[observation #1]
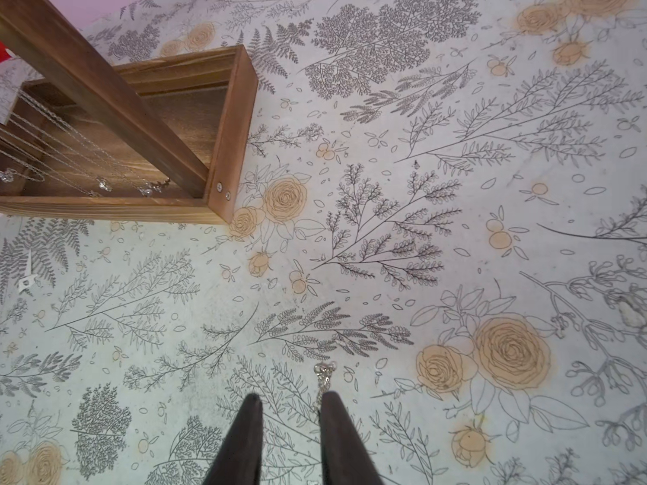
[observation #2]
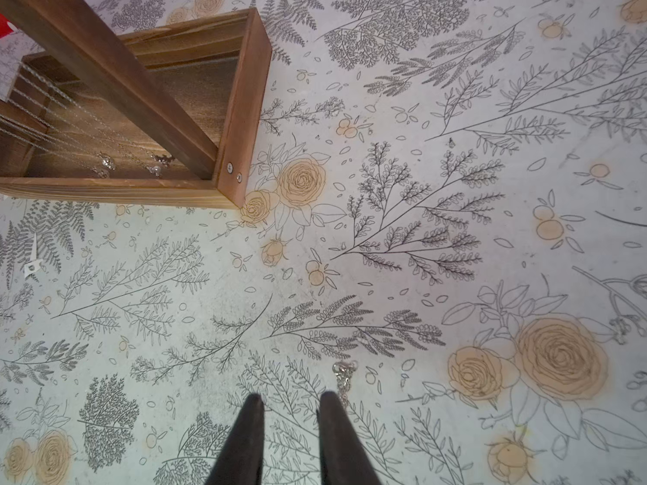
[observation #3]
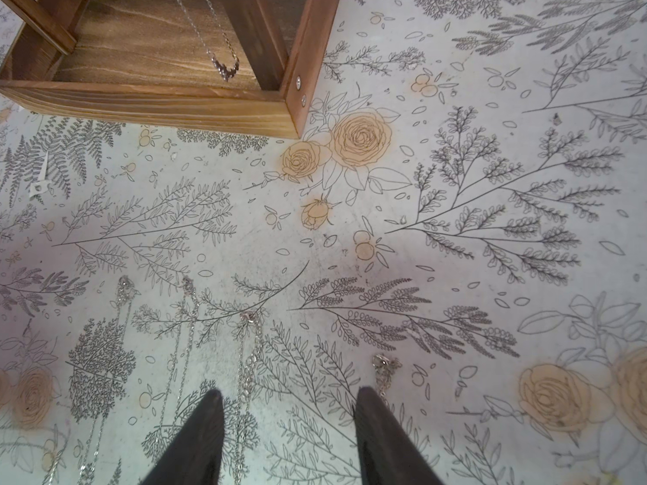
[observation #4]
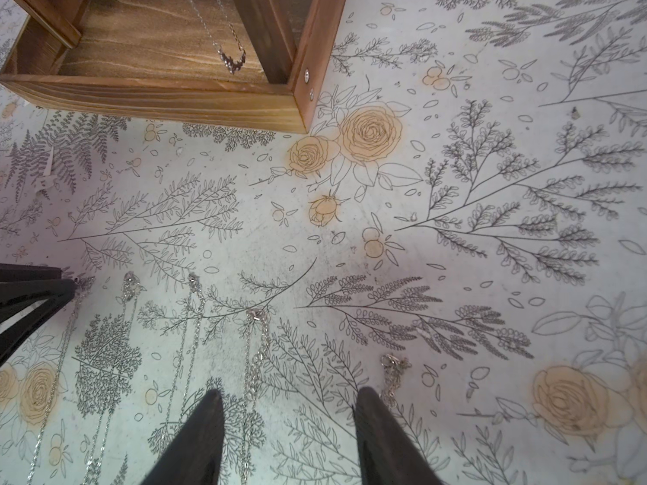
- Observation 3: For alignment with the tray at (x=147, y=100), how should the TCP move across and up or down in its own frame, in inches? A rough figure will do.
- 4 inches to the left, 3 inches up
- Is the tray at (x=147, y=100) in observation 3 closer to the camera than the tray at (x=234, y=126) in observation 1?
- yep
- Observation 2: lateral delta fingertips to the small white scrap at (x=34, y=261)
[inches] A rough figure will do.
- 9 inches to the left
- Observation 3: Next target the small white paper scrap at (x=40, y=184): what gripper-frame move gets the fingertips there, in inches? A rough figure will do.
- 9 inches to the left, 1 inch up, 7 inches forward
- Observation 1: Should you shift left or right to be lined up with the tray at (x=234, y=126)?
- left
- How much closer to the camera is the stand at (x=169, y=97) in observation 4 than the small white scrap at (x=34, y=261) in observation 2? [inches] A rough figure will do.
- 3 inches
